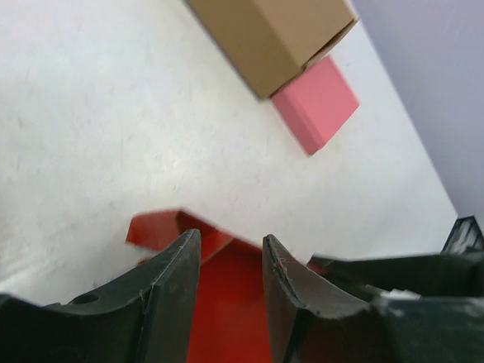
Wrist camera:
**Suppose a half-photo thumbnail must include the part of the small pink box at (317, 102). Which half, right or left, should it show?**
right

**To slide the small pink box at (317, 102) to the horizontal centre of the photo, which way should it move, left or right?**
left

